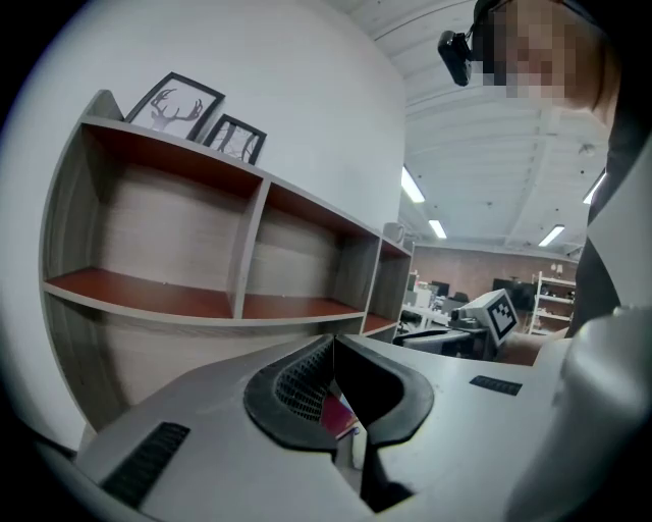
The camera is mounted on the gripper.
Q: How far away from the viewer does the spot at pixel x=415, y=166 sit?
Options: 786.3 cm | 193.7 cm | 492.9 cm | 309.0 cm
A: 193.7 cm
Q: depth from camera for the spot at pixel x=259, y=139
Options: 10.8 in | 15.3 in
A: 10.8 in
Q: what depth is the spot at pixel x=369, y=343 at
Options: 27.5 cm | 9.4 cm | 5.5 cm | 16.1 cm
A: 9.4 cm
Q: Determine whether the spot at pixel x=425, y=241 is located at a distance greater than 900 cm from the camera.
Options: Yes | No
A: No
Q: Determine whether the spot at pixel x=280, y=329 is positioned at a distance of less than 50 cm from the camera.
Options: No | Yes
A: Yes
